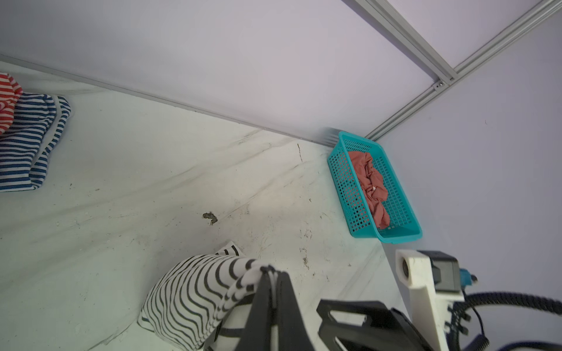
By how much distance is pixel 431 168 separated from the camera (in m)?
0.647

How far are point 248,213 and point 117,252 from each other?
243 mm

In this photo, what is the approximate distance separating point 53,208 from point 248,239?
322 mm

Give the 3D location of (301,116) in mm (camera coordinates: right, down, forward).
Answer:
(82, -176, 654)

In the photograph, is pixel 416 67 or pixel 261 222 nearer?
pixel 261 222

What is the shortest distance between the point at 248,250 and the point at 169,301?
0.763 ft

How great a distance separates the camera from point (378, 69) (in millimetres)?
551

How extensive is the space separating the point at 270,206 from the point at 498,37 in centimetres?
72.5

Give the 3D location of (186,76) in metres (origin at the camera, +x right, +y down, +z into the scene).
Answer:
(-0.214, -0.216, 0.473)

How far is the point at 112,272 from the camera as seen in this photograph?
0.303m

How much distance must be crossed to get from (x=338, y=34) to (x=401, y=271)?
459 millimetres

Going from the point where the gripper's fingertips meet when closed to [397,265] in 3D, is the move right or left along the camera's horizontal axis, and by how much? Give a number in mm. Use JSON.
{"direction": "right", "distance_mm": 138}

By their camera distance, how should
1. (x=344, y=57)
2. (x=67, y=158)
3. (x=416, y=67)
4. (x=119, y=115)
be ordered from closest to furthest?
1. (x=67, y=158)
2. (x=119, y=115)
3. (x=344, y=57)
4. (x=416, y=67)

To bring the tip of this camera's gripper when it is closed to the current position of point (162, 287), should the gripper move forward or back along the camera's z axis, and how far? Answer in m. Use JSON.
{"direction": "forward", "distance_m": 0.143}

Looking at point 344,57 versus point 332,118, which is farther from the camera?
point 332,118

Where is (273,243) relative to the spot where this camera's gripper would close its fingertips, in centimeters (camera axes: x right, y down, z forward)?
(-0.6, 10.4, 37.3)

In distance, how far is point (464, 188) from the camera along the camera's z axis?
1.888 feet

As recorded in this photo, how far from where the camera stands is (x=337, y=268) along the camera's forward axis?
20.91 inches

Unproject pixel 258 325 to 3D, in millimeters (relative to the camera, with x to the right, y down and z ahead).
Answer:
(-6, 46, 64)

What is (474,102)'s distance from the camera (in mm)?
569

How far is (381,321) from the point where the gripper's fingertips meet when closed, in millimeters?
213

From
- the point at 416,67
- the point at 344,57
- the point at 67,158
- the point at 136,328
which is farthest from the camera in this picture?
the point at 416,67

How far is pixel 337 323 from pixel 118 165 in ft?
1.408

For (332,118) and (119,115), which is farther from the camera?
(332,118)

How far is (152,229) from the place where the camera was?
0.356m

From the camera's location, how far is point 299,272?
0.467 m

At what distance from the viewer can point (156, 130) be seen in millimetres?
445
